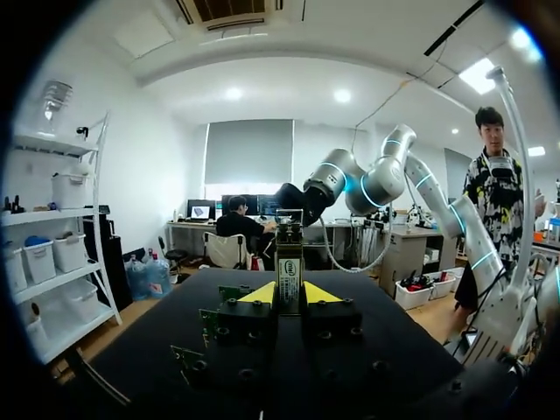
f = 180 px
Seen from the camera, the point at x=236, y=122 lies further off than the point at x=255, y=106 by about 0.54 metres.
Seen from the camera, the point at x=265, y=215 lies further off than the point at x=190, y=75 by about 1.58 metres.
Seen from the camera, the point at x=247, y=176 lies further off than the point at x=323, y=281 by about 2.53 metres.
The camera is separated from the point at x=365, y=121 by 2.82 metres.
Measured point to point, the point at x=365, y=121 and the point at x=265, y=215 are 2.47 metres apart.
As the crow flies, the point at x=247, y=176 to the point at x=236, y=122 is 1.11 metres.
